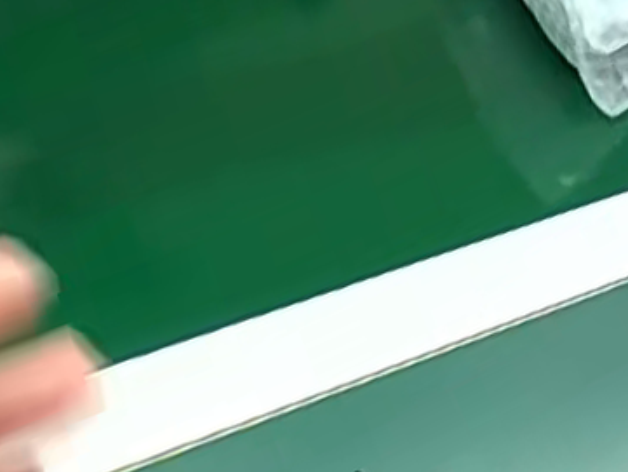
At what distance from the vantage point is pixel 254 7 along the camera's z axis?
91.9cm

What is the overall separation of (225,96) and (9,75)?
0.18 meters

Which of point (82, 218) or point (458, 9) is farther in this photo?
point (82, 218)

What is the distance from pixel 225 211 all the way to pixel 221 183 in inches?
0.94

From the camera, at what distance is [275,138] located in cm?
95.4

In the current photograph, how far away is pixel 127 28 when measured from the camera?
3.127 feet

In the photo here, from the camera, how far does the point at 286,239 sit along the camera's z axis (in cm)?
97.8

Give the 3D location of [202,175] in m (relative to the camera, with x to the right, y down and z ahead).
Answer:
(-0.092, -0.051, 0.985)

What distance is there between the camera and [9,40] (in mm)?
964

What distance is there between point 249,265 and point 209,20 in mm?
207

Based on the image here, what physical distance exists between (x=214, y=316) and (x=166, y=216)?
94 mm

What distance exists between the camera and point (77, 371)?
0.19m

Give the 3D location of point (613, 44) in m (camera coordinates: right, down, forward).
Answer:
(0.128, -0.082, 0.486)

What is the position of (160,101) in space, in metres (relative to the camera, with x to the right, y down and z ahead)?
(-0.125, -0.111, 0.973)

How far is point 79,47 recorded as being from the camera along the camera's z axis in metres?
0.96

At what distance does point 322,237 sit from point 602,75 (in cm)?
48.7

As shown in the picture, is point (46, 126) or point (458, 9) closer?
point (458, 9)

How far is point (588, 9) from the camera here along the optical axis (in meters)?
0.50

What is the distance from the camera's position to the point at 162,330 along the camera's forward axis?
1.02m

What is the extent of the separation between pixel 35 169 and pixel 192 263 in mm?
152
